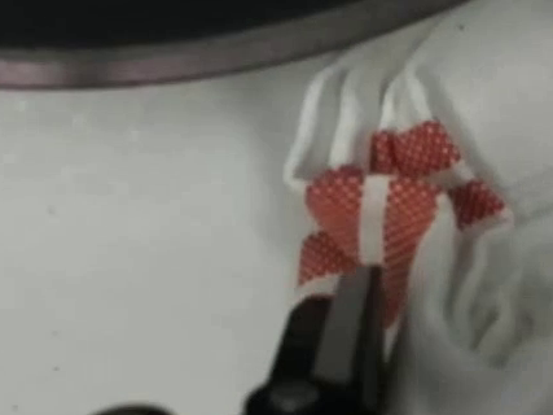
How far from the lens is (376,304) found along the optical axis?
14.5cm

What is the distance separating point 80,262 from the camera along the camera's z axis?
0.22m

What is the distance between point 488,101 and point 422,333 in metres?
0.06

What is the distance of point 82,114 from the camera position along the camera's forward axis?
8.41 inches

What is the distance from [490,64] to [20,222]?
0.11 metres

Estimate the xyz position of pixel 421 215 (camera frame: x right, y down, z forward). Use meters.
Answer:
(0.026, 0.002, 0.170)

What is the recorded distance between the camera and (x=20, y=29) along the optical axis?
0.529 feet

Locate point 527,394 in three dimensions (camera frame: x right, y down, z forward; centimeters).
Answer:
(4.6, 3.4, 16.9)

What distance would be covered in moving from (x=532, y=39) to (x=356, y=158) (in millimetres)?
48

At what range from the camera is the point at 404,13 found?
14.6 centimetres

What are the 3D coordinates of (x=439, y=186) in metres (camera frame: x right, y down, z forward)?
(0.032, -0.004, 0.182)

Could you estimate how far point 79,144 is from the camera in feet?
0.71

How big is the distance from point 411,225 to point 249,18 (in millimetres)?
46

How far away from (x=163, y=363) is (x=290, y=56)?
9.9cm

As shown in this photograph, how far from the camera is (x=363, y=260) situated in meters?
0.17

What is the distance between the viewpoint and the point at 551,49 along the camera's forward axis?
0.19 m

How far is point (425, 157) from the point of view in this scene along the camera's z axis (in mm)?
181
